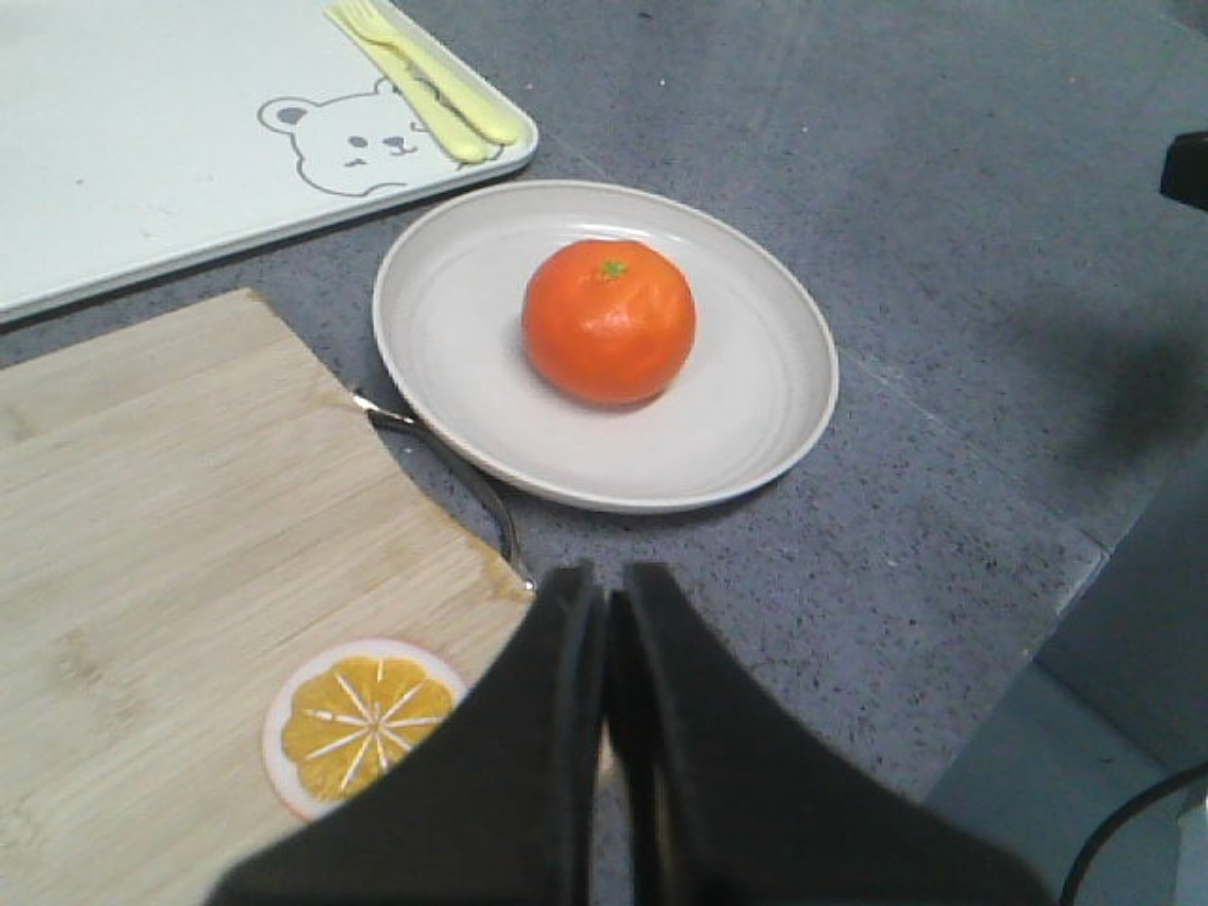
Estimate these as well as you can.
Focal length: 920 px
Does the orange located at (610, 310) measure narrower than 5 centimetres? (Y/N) N.
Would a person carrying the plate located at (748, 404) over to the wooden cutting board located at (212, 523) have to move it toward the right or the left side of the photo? Left.
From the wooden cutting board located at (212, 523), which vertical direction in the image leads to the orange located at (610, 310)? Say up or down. Up.
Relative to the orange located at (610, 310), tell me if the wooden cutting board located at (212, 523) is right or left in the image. Left.
